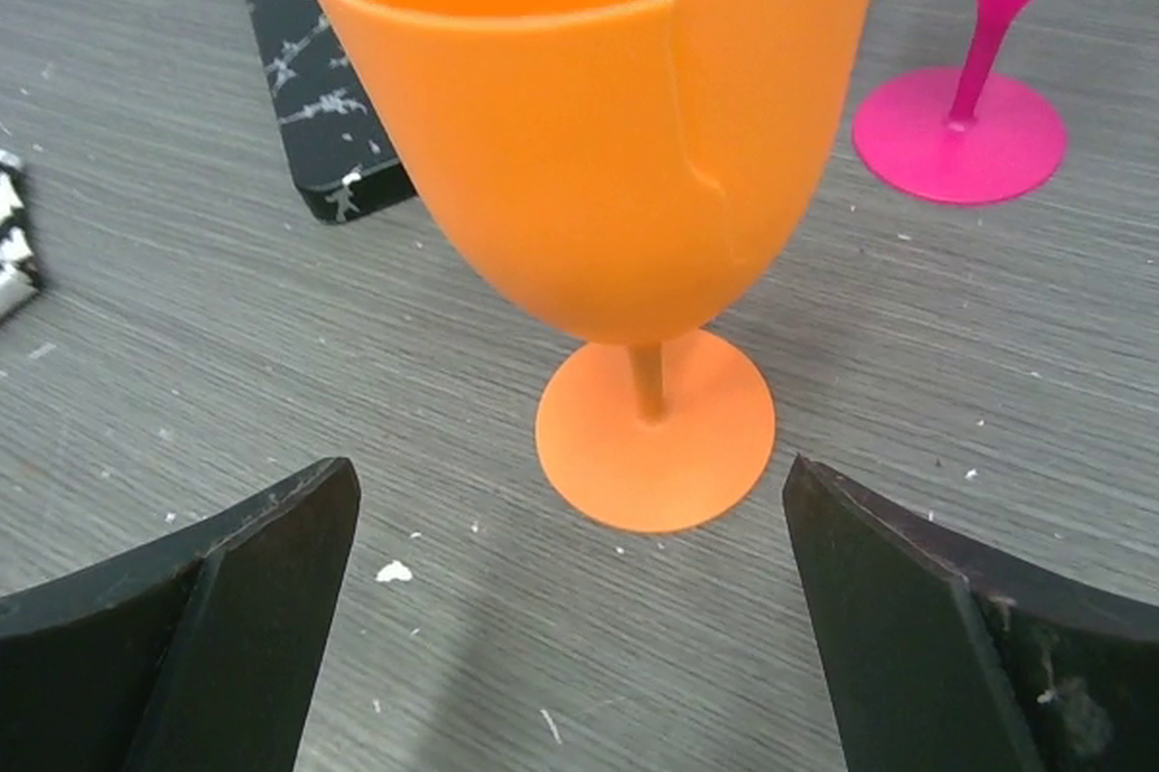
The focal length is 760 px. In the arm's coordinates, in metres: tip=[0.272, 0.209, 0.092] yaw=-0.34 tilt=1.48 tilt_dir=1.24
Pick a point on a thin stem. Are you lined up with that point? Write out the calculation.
Thin stem: pixel (989, 26)
Spot straight below the gripper: (611, 604)
Error right in the picture ≈ 0.134 m
Error up in the picture ≈ 0.162 m
Picture right, in the arm's axes = (cos(yaw), sin(yaw)) = (cos(-0.34), sin(-0.34)) = (0.943, -0.333)
Picture up, in the arm's axes = (-sin(yaw), cos(yaw)) = (0.333, 0.943)
Move = error right * picture right + error up * picture up = 0.134 * (0.943, -0.333) + 0.162 * (0.333, 0.943) = (0.180, 0.108) m
Goal = tip + move = (0.272, 0.209) + (0.180, 0.108) = (0.452, 0.317) m
Distance to move = sqrt(0.180^2 + 0.108^2) = 0.210 m
Lined up (within 0.02 m)? 0.210 >= 0.02, so no
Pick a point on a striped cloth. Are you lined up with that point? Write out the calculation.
Striped cloth: pixel (6, 280)
Spot straight below the gripper: (611, 604)
Error right in the picture ≈ -0.233 m
Error up in the picture ≈ 0.133 m
Picture right, in the arm's axes = (cos(yaw), sin(yaw)) = (cos(-0.34), sin(-0.34)) = (0.943, -0.333)
Picture up, in the arm's axes = (-sin(yaw), cos(yaw)) = (0.333, 0.943)
Move = error right * picture right + error up * picture up = -0.233 * (0.943, -0.333) + 0.133 * (0.333, 0.943) = (-0.175, 0.203) m
Goal = tip + move = (0.272, 0.209) + (-0.175, 0.203) = (0.097, 0.412) m
Distance to move = sqrt((-0.175)^2 + 0.203^2) = 0.268 m
Lined up (within 0.02 m)? 0.268 >= 0.02, so no
